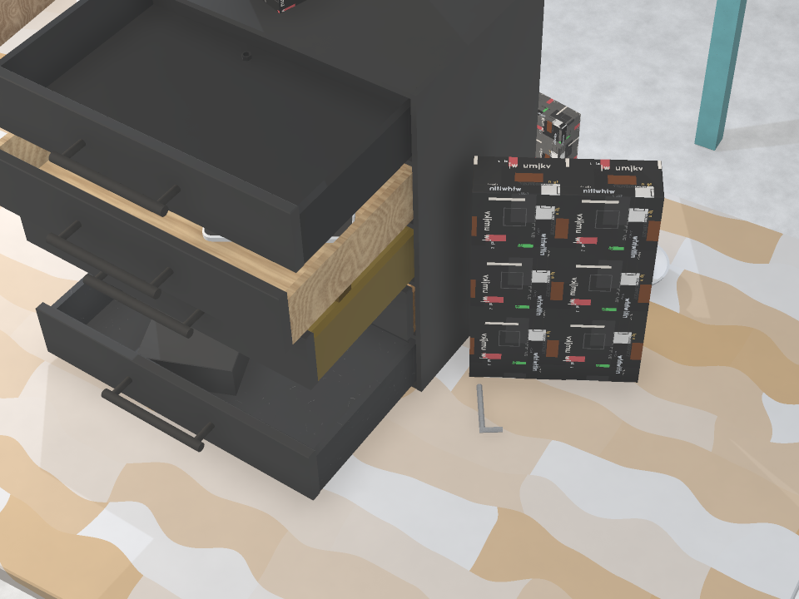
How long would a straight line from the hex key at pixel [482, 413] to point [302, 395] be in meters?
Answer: 0.2m
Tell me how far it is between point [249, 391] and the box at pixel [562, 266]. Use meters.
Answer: 0.4m
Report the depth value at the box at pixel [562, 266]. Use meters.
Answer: 1.6m
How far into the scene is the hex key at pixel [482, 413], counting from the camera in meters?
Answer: 1.7m
